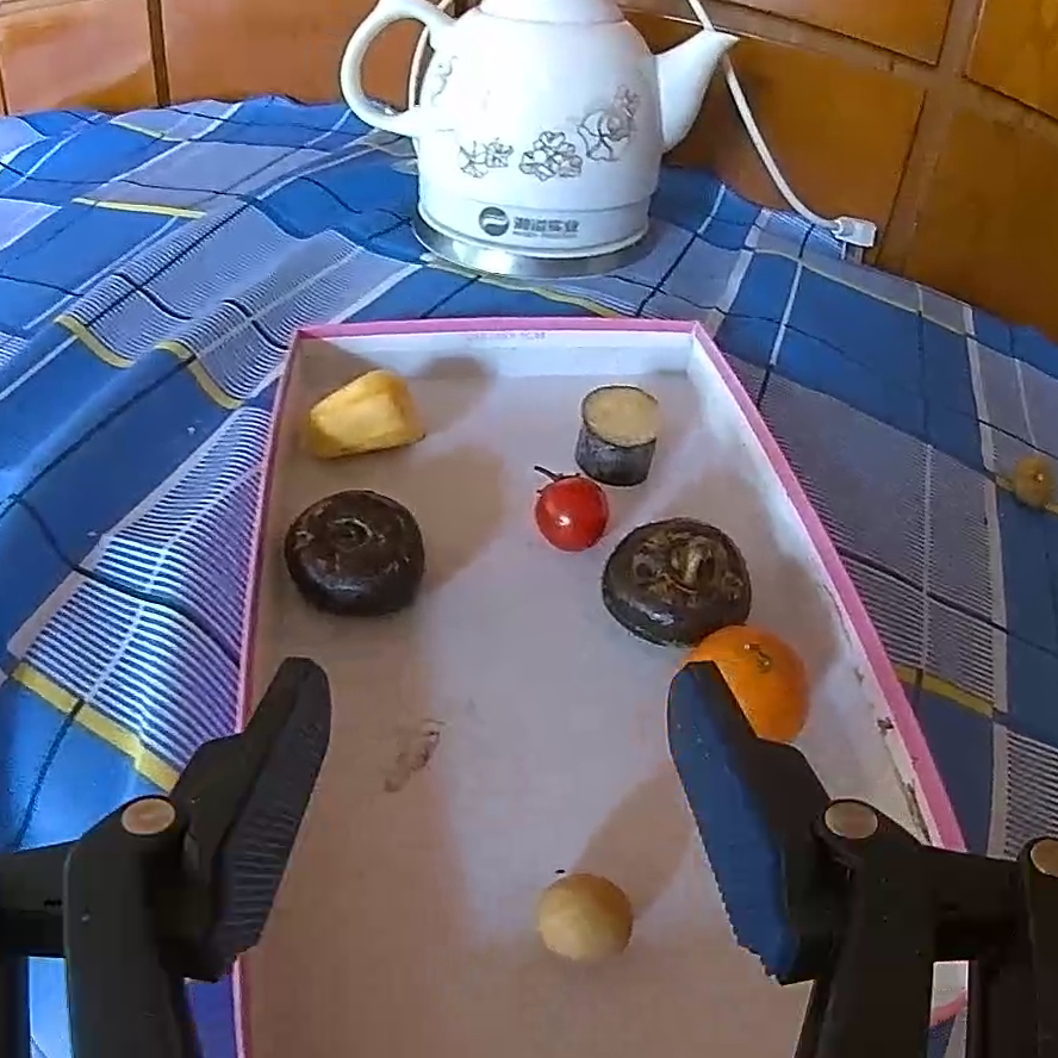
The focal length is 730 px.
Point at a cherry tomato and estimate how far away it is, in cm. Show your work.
Location: (571, 512)
Opposite edges: (539, 529), (607, 499)
Span in the image = √((607 - 539)² + (529 - 499)²) = 74 px
Real span ≈ 2.6 cm
Depth = focal length · real span / span in the image = 730 · 2.6 / 74 = 25.6 cm
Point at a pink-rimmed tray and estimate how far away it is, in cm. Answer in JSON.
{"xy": [502, 703], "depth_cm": 21.7}
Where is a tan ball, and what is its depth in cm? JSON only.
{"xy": [583, 916], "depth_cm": 15.2}
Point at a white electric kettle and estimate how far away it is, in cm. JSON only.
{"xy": [539, 128], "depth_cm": 35.6}
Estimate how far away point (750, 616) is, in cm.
24.4
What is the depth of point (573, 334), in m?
0.329
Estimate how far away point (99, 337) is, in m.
0.340
